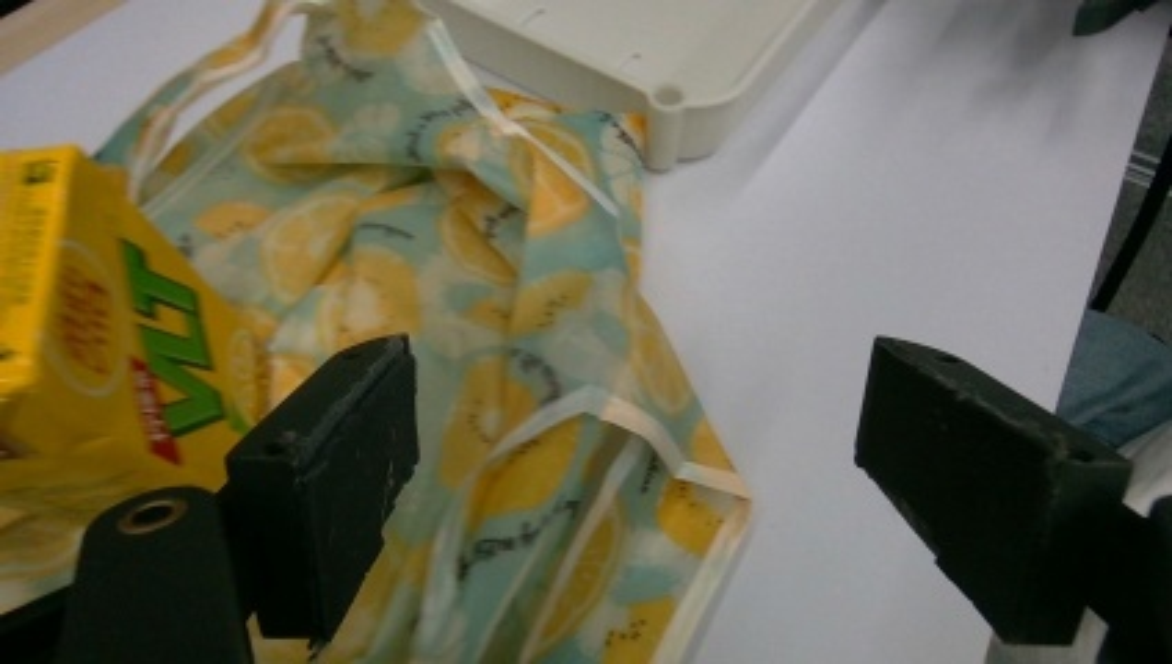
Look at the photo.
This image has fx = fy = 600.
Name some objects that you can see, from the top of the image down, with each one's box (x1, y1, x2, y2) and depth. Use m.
white plastic tray: [423, 0, 840, 169]; 0.307 m
lemon print apron: [100, 0, 749, 661]; 0.244 m
yellow tea box: [0, 147, 265, 487]; 0.133 m

